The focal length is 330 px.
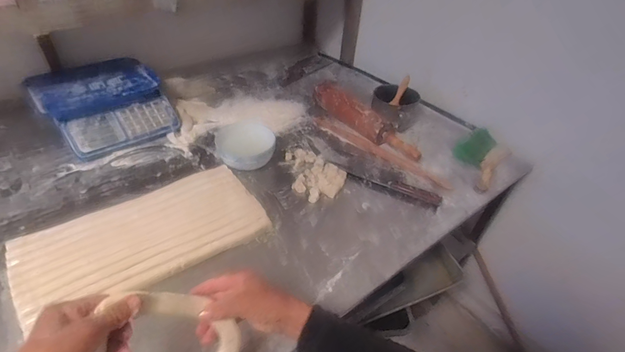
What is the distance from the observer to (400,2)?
1.249m

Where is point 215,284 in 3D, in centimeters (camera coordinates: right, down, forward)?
(-13.3, 14.9, 45.4)

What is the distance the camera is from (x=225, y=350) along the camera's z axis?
0.453 metres

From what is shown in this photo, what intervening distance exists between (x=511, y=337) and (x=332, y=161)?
3.967ft

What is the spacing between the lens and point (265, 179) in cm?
86.1

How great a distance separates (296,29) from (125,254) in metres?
1.339

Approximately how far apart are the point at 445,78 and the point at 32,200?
4.295 ft

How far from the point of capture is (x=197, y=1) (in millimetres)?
1111

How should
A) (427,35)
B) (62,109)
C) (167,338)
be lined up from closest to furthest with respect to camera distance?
(167,338)
(62,109)
(427,35)

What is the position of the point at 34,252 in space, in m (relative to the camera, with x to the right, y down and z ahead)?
(-0.522, 0.144, 0.619)

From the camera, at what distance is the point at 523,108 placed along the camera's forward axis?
950mm

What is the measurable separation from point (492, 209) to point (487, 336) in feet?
2.073

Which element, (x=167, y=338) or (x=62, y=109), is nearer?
(x=167, y=338)

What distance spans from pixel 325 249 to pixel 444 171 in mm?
468

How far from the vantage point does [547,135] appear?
35.82 inches

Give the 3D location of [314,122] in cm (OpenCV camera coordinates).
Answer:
(0.5, -17.9, 110.4)

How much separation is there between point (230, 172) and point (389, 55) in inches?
38.25

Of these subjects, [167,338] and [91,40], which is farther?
[91,40]

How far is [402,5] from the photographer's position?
1252 millimetres

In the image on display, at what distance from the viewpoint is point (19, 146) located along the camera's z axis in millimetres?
890

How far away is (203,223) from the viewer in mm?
688

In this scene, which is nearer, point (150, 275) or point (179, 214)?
point (150, 275)

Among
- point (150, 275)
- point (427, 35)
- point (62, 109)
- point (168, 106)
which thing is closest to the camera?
point (150, 275)
